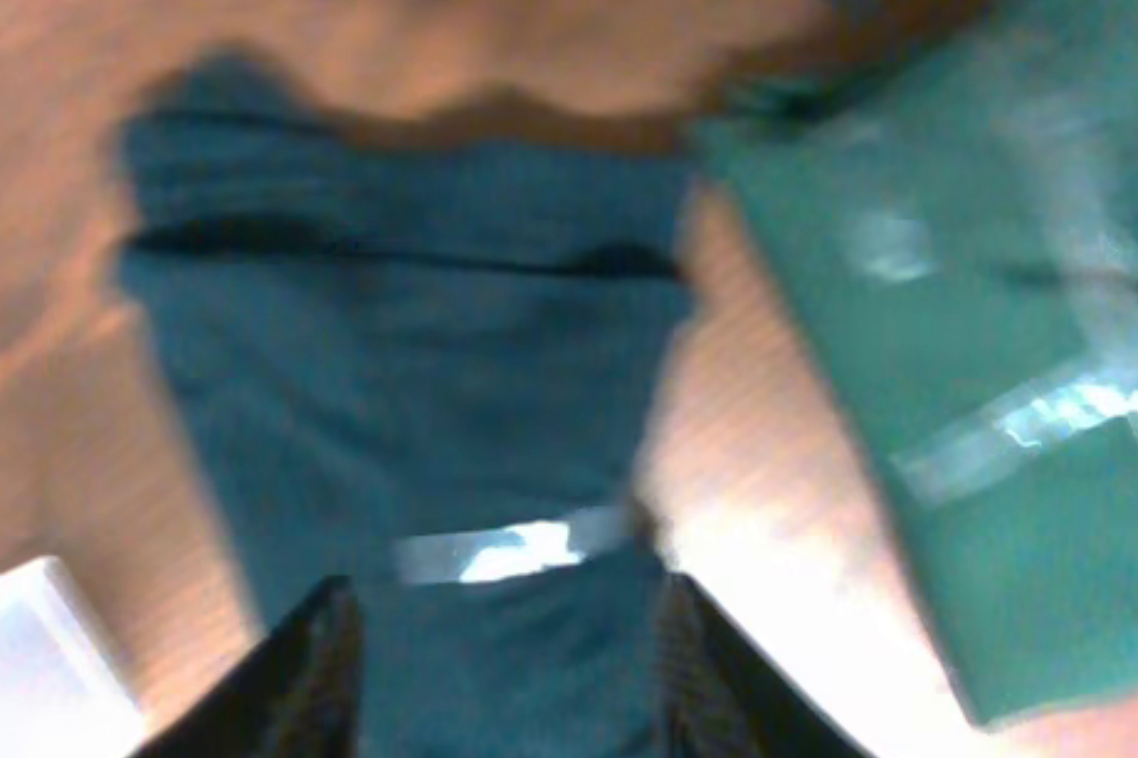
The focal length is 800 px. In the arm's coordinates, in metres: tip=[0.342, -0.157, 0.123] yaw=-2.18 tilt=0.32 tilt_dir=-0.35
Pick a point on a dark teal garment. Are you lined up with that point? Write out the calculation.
Dark teal garment: at (418, 374)
Where the gripper would land: (550, 412)
Gap right in the image ≈ -0.038 m
Gap up in the image ≈ 0.010 m
Image right, in the arm's axes = (cos(yaw), sin(yaw)) = (cos(-2.18), sin(-2.18)) = (-0.572, -0.820)
Image up, in the arm's axes = (-sin(yaw), cos(yaw)) = (0.820, -0.572)
Move = gap right × image right + gap up × image up = -0.038 × (-0.572, -0.820) + 0.010 × (0.820, -0.572) = (0.030, 0.025) m
Goal = tip + move = (0.342, -0.157) + (0.030, 0.025) = (0.372, -0.132) m
Distance to move = √(0.030² + 0.025²) = 0.039 m
Lined up (within 0.02 m)? 0.039 ≥ 0.02, so no
